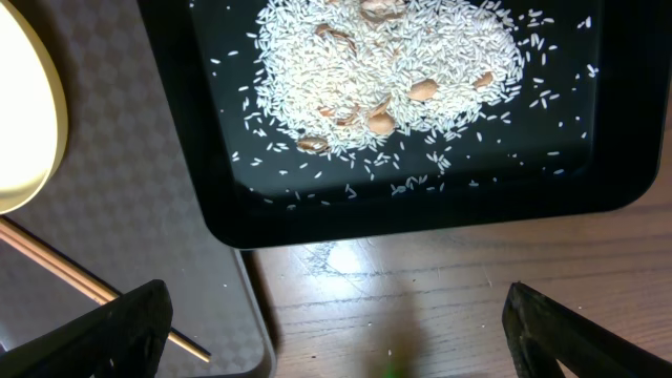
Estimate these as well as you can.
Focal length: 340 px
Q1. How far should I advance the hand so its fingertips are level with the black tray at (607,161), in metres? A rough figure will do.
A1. 0.13m or so.

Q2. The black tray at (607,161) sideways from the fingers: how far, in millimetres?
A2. It's 174mm right.

